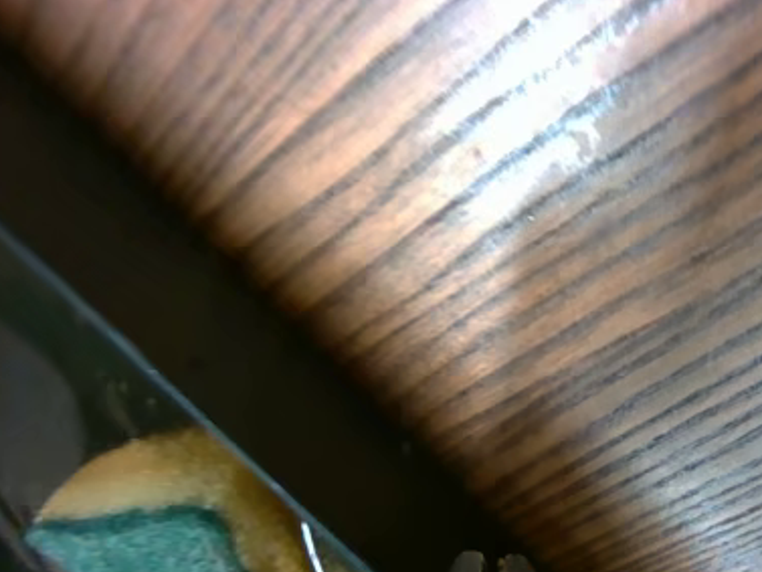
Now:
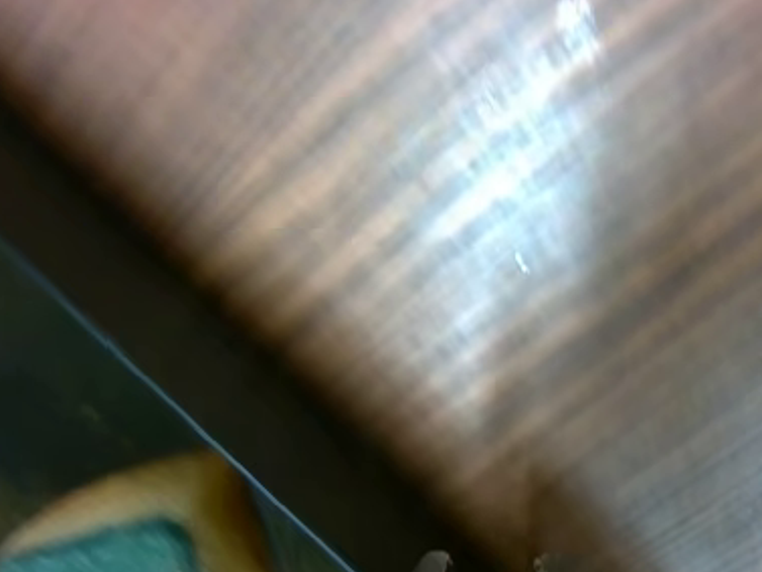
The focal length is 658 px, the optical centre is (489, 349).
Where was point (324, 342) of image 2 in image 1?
[360, 311]
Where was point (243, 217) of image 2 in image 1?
[272, 168]
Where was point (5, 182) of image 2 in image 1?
[12, 128]
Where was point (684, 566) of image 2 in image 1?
[726, 560]
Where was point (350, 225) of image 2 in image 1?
[390, 187]
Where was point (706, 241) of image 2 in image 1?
out of view
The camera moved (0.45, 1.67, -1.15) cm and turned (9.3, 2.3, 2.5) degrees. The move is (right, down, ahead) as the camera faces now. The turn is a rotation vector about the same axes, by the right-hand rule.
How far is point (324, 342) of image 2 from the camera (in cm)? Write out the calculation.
Same point in image 1: (360, 311)
Lens distortion: small
Without the rotation = (360, 311) rotated by (-9.3, -2.3, -2.5) degrees = (332, 425)
Shift in y = 425 − 342 = 83 px
Pixels from centre = 425 − 349 = 76 px
Depth = (focal length × move down − pixels from centre × move ahead) ÷ shift = (658 × 1.67 − 76 × (-1.15)) ÷ 83 = (1098.86 − (-87.4)) ÷ 83 = 1186.26 ÷ 83 = 14.3 cm
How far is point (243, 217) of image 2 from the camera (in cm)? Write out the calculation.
Same point in image 1: (272, 168)
Lens distortion: small
Without the rotation = (272, 168) rotated by (-9.3, -2.3, -2.5) degrees = (244, 287)
Shift in y = 287 − 217 = 70 px
Pixels from centre = 287 − 349 = -62 px
Depth = (focal length × move down − pixels from centre × move ahead) ÷ shift = (658 × 1.67 − (-62) × (-1.15)) ÷ 70 = (1098.86 − 71.3) ÷ 70 = 1027.56 ÷ 70 = 14.7 cm
